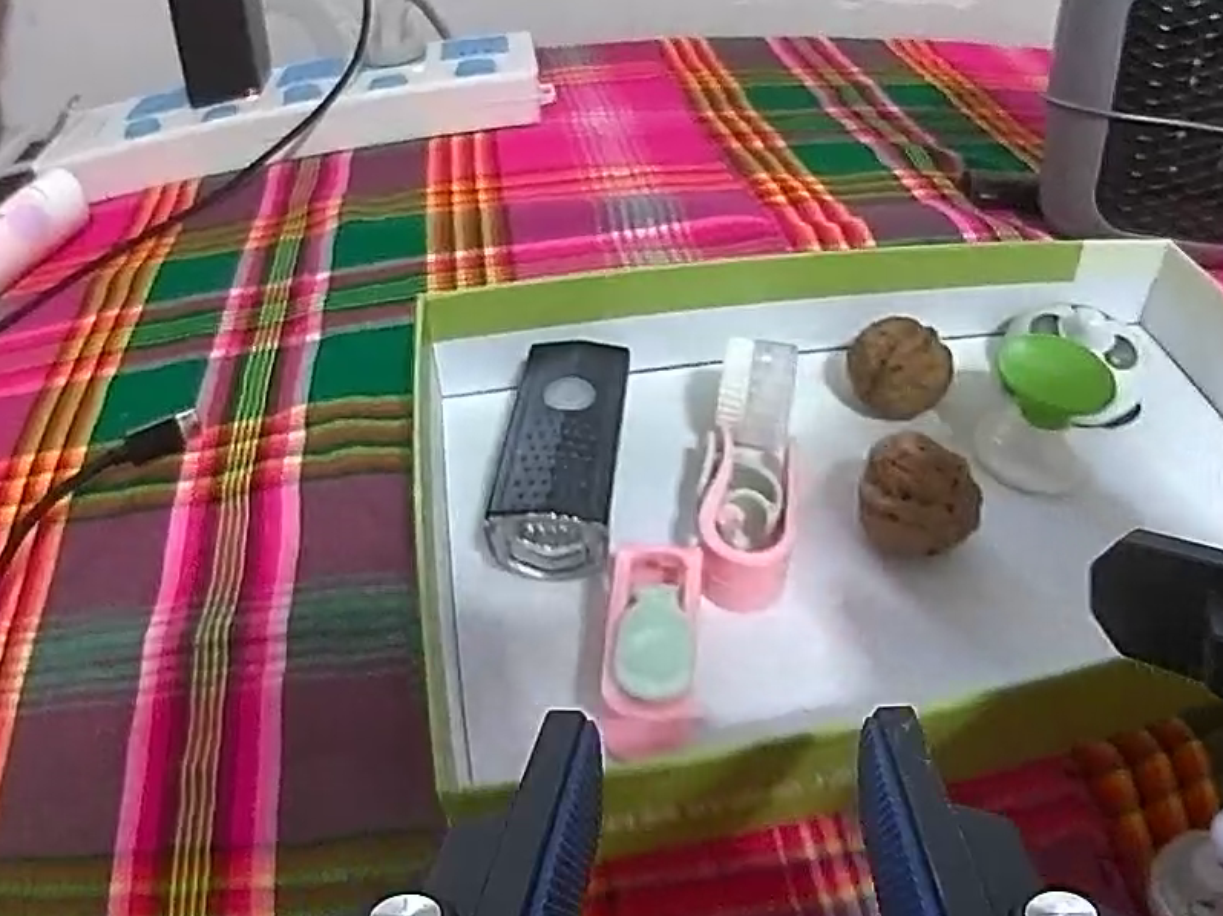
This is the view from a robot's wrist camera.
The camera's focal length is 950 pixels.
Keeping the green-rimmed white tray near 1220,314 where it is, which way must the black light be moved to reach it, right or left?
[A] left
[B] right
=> B
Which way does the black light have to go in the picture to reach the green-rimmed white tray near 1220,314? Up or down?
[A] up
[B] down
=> A
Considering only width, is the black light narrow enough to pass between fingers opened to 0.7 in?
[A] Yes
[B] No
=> B
